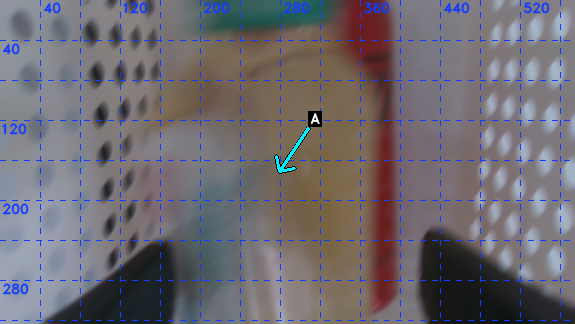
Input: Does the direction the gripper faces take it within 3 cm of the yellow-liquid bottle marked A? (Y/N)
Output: Y
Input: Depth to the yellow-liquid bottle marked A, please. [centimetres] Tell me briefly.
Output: The depth of the yellow-liquid bottle marked A is 21.8 cm.
